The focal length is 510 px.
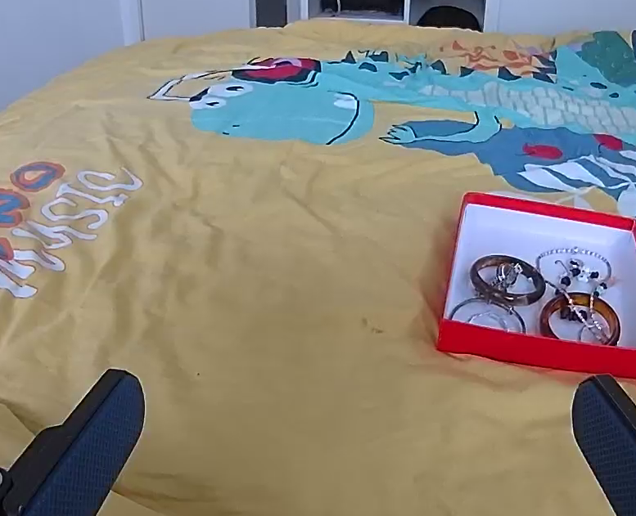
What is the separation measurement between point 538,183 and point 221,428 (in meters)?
0.495

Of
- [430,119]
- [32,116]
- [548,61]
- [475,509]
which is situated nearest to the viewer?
[475,509]

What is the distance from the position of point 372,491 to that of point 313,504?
1.55 inches

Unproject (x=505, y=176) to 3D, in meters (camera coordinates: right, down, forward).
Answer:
(0.246, -0.107, 0.626)

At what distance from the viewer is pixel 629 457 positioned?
0.254 ft

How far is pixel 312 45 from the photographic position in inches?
46.82

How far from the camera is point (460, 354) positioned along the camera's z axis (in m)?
0.401

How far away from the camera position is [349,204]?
0.594 m

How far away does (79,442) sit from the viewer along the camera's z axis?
83 mm

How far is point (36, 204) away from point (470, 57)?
98.4 cm

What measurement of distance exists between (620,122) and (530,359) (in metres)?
0.654

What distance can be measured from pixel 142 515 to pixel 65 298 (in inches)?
10.13

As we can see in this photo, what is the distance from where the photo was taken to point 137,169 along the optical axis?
0.680m

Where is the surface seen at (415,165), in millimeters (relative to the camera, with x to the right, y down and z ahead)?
(130, -124, 663)

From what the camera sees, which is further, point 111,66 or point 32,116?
point 111,66

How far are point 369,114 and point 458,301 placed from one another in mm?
460

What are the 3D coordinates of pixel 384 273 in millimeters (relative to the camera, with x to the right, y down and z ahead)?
(64, 15, 487)

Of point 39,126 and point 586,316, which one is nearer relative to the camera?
point 586,316

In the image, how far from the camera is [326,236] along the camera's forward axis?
54.4cm

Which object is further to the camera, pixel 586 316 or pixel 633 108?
pixel 633 108

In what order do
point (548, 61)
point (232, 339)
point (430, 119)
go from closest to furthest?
point (232, 339) → point (430, 119) → point (548, 61)

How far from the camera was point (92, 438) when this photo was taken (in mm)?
88

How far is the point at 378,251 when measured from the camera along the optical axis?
51.9cm
